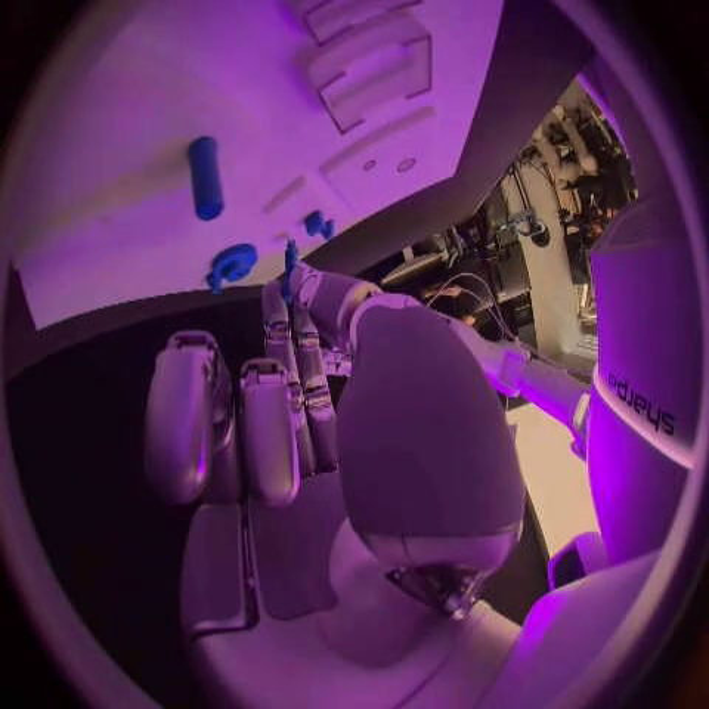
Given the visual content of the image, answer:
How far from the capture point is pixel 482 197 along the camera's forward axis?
0.375 m

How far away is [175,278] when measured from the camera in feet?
0.602

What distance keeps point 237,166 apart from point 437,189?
0.320m

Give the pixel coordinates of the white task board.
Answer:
(133,89)

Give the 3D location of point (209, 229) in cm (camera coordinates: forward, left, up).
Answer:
(15.3, 13.8, 9.8)

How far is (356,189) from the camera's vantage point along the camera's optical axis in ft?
0.686

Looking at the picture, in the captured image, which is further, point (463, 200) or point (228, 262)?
point (463, 200)

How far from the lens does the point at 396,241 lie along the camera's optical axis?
53.2 centimetres

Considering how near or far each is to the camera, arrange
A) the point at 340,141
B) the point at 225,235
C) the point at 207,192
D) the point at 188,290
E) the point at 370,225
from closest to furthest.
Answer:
1. the point at 207,192
2. the point at 340,141
3. the point at 225,235
4. the point at 188,290
5. the point at 370,225

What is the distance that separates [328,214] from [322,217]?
0.100 feet

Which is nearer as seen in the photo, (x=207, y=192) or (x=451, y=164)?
(x=207, y=192)

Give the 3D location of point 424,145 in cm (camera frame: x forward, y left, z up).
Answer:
(16.2, -8.2, 18.2)

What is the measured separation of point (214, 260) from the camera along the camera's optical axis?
8.12 inches

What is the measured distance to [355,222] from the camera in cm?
30.1

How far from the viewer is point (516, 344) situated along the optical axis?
0.378 metres

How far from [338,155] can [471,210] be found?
20.81 inches

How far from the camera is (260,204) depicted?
6.54 inches

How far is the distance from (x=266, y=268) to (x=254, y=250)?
8.9cm

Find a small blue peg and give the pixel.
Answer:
(290, 259)
